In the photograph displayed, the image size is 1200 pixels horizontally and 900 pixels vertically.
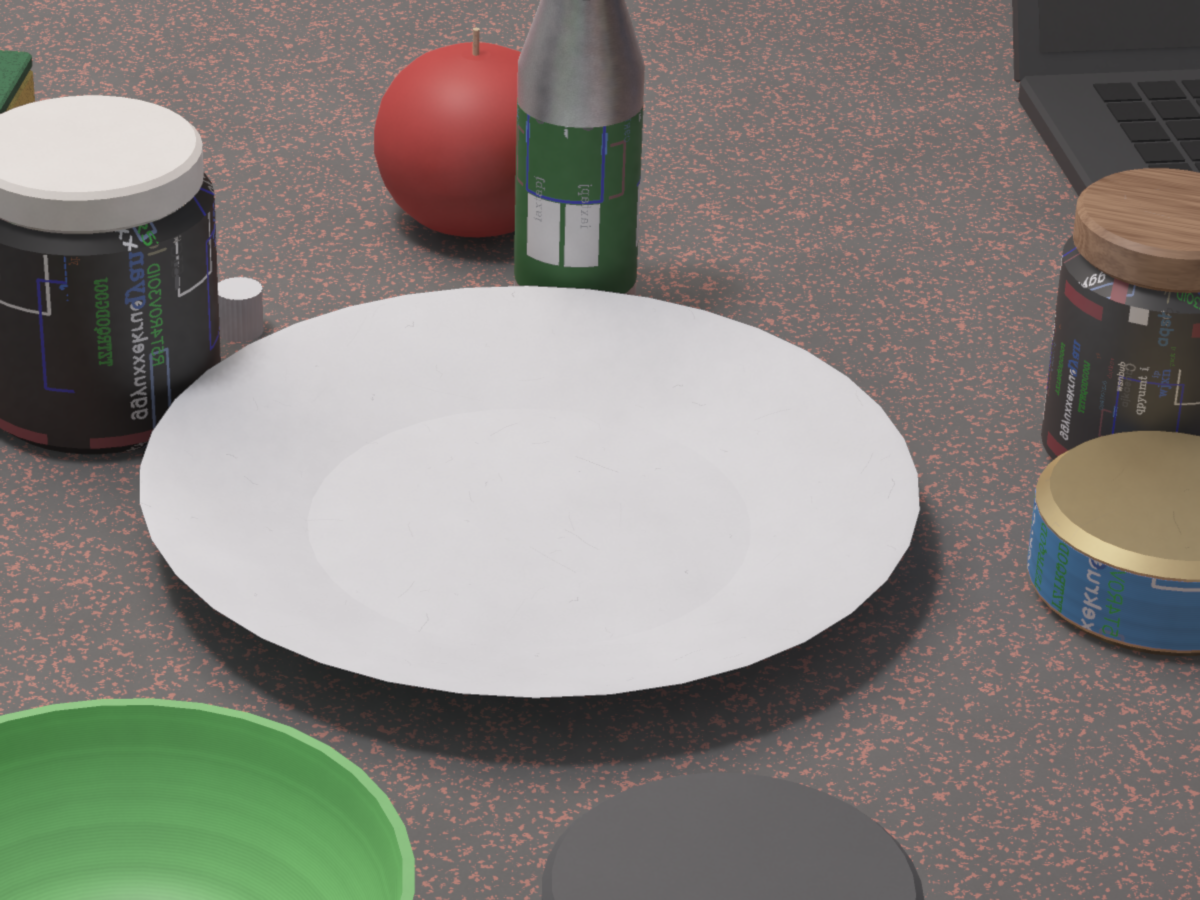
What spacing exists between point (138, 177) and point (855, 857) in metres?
0.437

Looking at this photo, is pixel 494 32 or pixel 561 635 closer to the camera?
pixel 561 635

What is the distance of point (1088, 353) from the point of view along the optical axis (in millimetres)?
1036

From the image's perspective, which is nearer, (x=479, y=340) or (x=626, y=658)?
(x=626, y=658)

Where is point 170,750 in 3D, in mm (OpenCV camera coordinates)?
(-117, 82, 865)

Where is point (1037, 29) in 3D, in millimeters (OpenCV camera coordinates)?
(181, -174, 1319)

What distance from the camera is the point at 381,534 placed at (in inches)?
40.17

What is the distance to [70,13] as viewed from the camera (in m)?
1.377

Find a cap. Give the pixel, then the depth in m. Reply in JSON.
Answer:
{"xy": [240, 309], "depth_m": 1.127}

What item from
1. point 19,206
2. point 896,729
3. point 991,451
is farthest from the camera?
point 991,451

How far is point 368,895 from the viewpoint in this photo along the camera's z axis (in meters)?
0.826

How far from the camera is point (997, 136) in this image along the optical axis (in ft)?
4.256

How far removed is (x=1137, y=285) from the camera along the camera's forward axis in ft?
3.339

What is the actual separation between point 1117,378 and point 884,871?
0.390 metres

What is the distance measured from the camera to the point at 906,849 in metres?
0.896

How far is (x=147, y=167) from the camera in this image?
1030 millimetres

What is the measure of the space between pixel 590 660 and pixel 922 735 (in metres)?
0.101

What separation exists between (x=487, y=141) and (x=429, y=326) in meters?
0.089
